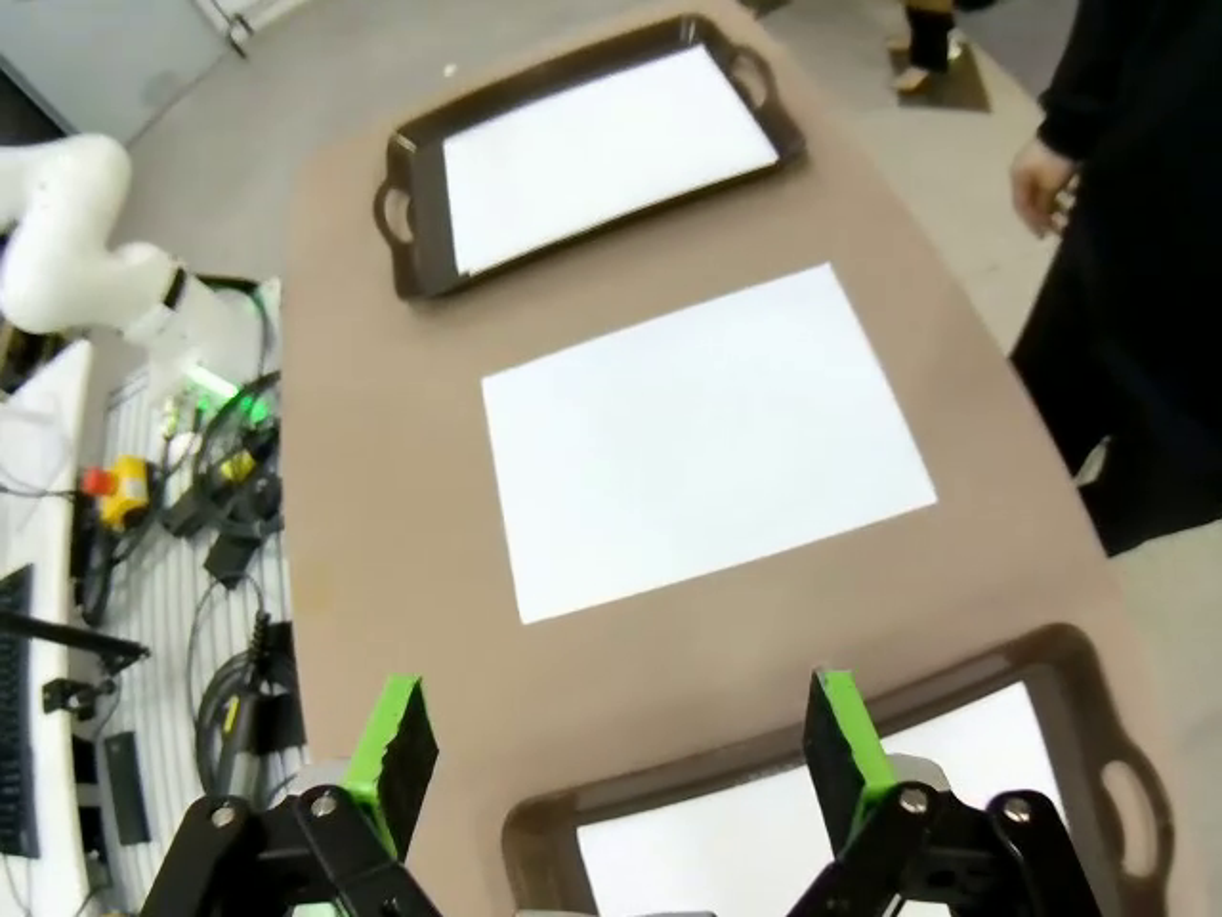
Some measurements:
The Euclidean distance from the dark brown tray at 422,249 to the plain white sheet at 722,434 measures 13 inches.
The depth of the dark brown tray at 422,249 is 22 inches.
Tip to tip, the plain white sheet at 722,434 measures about 10 inches.
